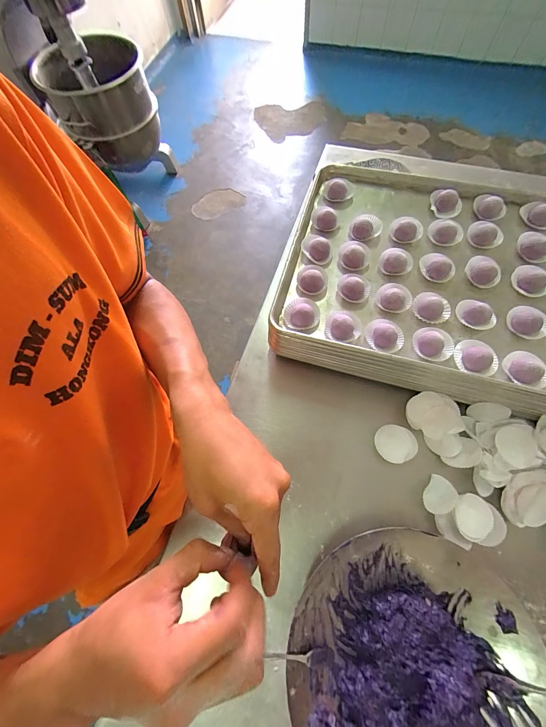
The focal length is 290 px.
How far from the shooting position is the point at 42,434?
0.20 metres

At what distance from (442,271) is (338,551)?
0.48 m

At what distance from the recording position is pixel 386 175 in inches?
22.77

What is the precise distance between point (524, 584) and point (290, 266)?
62.2 cm

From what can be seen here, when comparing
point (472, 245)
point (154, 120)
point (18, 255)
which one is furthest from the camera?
point (154, 120)

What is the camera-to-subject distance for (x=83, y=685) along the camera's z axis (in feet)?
0.54

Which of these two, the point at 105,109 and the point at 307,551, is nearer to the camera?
the point at 307,551

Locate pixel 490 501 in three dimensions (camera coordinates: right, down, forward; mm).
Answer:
(344, 219, 452)

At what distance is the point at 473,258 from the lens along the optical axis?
20.17 inches

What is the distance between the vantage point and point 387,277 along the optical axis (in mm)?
521

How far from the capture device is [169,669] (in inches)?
5.71

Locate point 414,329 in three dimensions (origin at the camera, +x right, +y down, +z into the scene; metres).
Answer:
(0.239, -0.057, 0.482)

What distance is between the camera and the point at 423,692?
0.34 metres

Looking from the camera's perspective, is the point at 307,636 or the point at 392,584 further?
the point at 392,584

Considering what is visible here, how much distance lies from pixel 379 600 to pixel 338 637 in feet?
0.25

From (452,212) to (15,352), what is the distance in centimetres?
69.7

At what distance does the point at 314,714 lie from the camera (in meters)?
0.35

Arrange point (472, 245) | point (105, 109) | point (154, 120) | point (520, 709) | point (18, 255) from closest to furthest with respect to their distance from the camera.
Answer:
point (18, 255)
point (520, 709)
point (472, 245)
point (105, 109)
point (154, 120)

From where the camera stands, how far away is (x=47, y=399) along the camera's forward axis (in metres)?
0.20

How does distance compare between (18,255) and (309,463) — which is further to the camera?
(309,463)

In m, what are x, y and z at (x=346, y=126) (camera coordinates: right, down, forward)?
(0.522, -1.682, 2.021)

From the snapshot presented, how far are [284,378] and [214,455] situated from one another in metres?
0.36

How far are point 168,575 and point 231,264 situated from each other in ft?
5.53
